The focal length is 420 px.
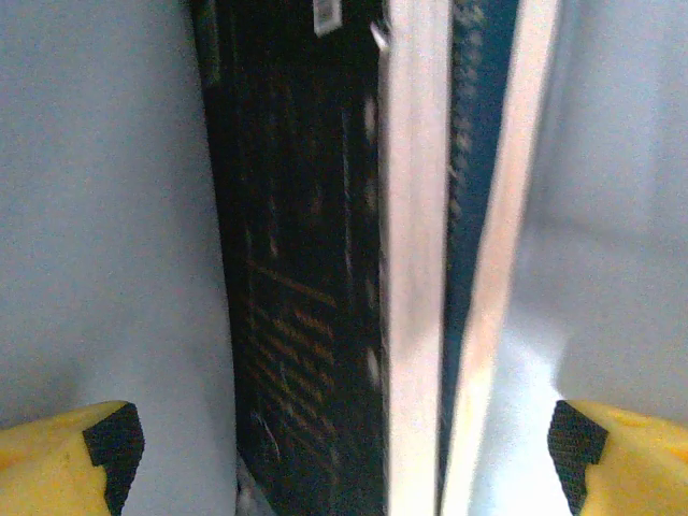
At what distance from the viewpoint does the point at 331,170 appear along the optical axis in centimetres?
8.4

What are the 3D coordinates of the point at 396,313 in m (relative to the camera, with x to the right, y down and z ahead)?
(0.010, 0.010, 0.081)

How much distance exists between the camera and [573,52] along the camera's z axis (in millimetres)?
86

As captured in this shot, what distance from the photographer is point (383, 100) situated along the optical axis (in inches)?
2.80

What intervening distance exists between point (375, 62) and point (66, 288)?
7.8cm

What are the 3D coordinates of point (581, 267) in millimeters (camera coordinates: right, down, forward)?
(54, 1, 95)

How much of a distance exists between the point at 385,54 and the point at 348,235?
0.033 m

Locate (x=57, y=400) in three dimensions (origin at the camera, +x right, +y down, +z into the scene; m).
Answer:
(-0.062, 0.030, 0.090)

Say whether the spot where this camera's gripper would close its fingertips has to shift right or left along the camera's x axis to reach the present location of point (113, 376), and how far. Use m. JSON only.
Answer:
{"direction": "left", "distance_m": 0.057}

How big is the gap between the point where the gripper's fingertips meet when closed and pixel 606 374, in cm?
6.0

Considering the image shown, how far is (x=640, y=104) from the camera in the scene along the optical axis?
0.080m

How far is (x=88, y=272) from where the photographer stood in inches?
3.70

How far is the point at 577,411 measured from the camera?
83 mm

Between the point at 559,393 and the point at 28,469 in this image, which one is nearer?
the point at 28,469

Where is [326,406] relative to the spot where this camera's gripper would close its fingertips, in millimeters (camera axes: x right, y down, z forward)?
(-5, 0, 11)

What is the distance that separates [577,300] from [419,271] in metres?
0.043

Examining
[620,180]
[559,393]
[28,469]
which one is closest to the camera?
[28,469]

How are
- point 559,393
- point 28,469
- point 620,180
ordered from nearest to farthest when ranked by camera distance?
point 28,469
point 620,180
point 559,393

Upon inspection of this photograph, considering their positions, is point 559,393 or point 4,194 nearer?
point 4,194

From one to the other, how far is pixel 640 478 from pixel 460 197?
55 mm

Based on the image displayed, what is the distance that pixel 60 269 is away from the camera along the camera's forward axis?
8.9 cm

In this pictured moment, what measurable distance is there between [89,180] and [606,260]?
11.5 centimetres

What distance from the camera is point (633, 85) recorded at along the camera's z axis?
3.16 inches

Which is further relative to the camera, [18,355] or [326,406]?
[326,406]

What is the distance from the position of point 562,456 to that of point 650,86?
2.99 inches

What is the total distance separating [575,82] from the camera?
0.087m
